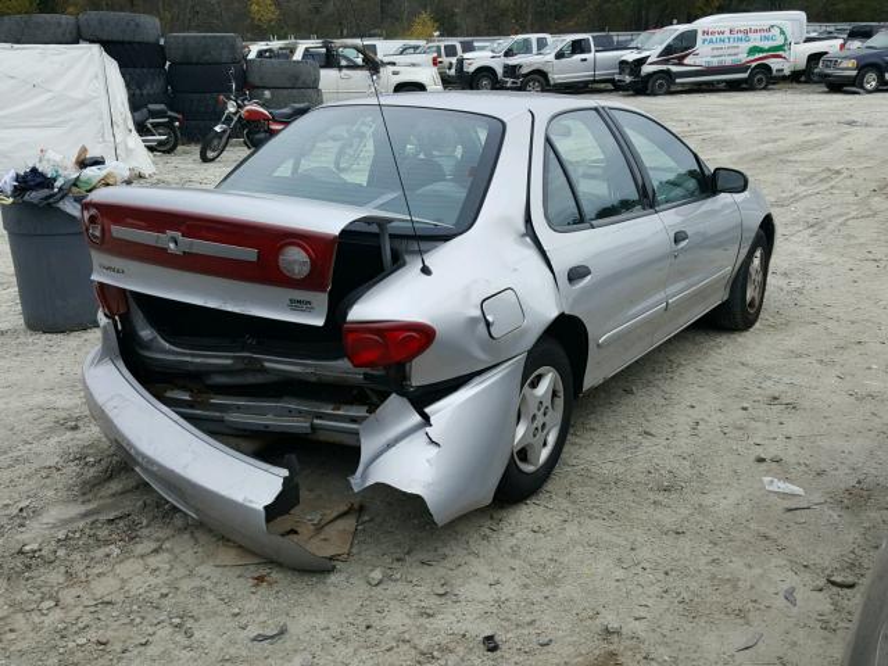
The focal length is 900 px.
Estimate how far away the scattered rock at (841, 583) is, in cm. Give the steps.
Edges: (825, 579), (857, 584)
Actual size ≈ 11.5 cm
Size in the image = √((857 − 825)² + (584 − 579)²) = 32 px
Depth = focal length × actual size / size in the image = 900 × 11.5 / 32 = 323.4 cm
